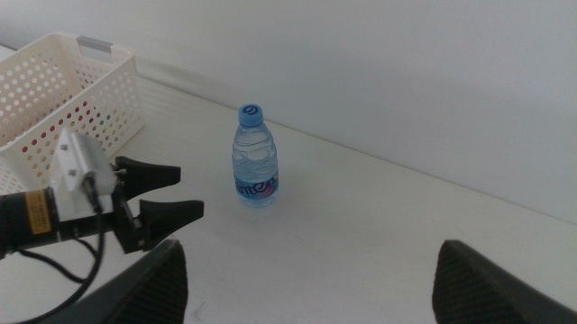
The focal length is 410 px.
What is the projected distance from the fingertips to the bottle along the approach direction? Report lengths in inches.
roughly 16.7 inches
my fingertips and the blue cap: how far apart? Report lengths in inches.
roughly 16.3 inches
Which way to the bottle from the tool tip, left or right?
left
